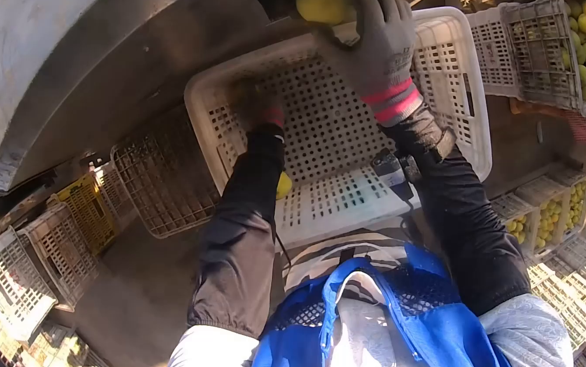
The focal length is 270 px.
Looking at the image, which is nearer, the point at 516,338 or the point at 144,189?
the point at 516,338

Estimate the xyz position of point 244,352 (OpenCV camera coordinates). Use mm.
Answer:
(-56, 175, 237)

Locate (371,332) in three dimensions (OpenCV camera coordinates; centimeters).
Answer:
(7.4, 15.7, 24.1)

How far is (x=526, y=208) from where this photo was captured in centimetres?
114.8

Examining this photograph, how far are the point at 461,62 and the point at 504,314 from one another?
0.458 m

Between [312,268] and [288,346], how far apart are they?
0.374m

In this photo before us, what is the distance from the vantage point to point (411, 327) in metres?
0.210

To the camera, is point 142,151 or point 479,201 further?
point 142,151

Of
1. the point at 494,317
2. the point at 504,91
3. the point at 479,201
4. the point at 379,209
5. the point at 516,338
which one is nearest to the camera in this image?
the point at 516,338

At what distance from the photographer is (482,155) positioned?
0.459 meters

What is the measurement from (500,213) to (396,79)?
1.610 m

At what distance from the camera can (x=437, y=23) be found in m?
0.419

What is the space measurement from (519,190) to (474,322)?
1.823 metres

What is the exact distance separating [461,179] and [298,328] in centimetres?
26.7

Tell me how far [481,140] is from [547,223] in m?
1.544

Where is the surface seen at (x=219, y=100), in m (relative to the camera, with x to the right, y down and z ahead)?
(-0.167, -0.179, 0.564)

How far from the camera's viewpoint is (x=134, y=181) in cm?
83.8

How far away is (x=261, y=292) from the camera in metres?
0.296

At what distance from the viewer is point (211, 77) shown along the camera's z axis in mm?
428

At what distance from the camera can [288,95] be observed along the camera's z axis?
67.6cm

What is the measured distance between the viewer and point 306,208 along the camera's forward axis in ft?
2.032

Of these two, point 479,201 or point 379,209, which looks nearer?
point 479,201

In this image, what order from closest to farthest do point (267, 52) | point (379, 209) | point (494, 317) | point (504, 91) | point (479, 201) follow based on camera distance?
point (494, 317), point (479, 201), point (267, 52), point (379, 209), point (504, 91)
